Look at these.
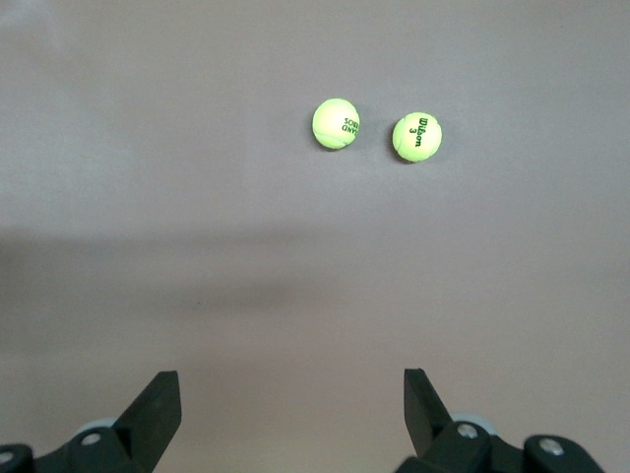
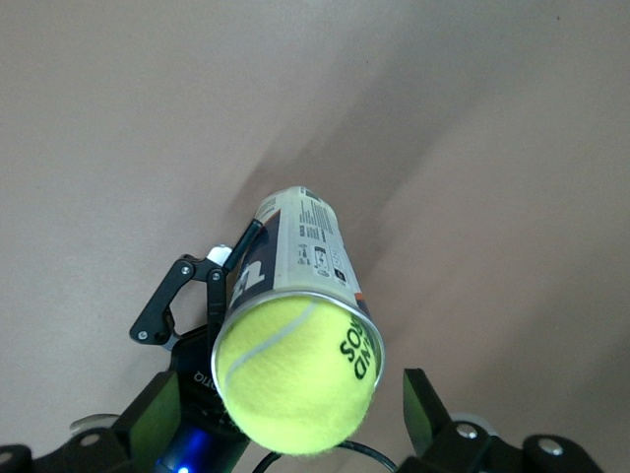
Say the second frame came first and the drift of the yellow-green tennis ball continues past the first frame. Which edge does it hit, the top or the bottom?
the top
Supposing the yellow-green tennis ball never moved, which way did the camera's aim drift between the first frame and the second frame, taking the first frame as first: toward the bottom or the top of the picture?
the top
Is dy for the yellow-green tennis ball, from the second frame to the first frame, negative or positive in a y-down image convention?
negative
